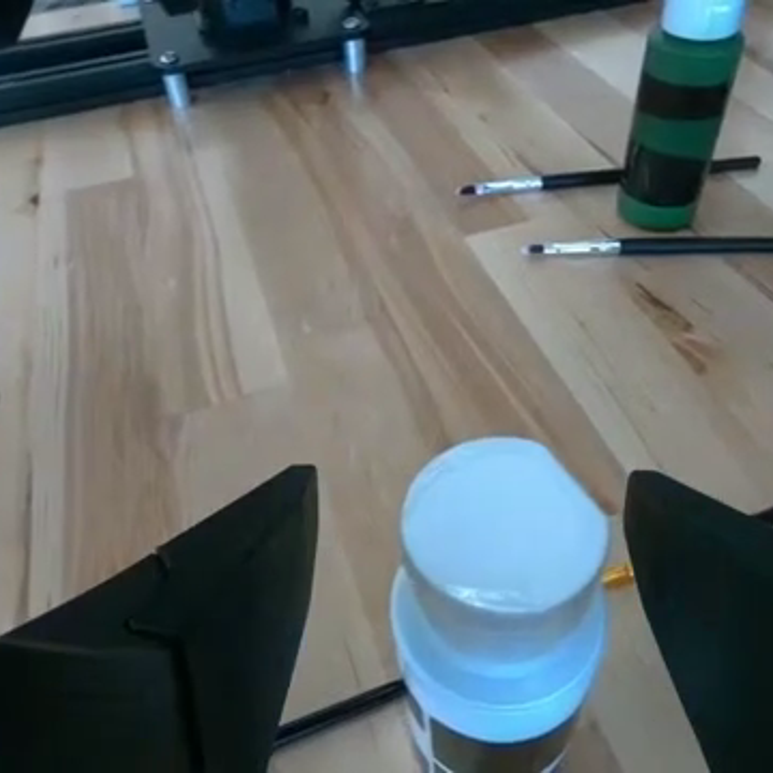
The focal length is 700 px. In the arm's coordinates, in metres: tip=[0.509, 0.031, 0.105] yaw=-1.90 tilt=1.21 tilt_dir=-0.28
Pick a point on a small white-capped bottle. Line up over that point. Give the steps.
Small white-capped bottle: at (501, 585)
Going straight down, the gripper lands at: (478, 513)
Offset right in the picture ≈ 0.002 m
Offset up in the picture ≈ -0.021 m
Picture right, in the arm's axes = (cos(yaw), sin(yaw)) = (cos(-1.90), sin(-1.90)) = (-0.323, -0.946)
Picture up, in the arm's axes = (-sin(yaw), cos(yaw)) = (0.946, -0.323)
Move = offset right · picture right + offset up · picture up = 0.002 · (-0.323, -0.946) + (-0.021) · (0.946, -0.323) = (-0.021, 0.005) m
Target = tip + move = (0.509, 0.031) + (-0.021, 0.005) = (0.488, 0.036) m
Distance to move = √((-0.021)² + 0.005²) = 0.022 m
Lined up before moving (within 0.02 m)? 0.022 ≥ 0.02, so no
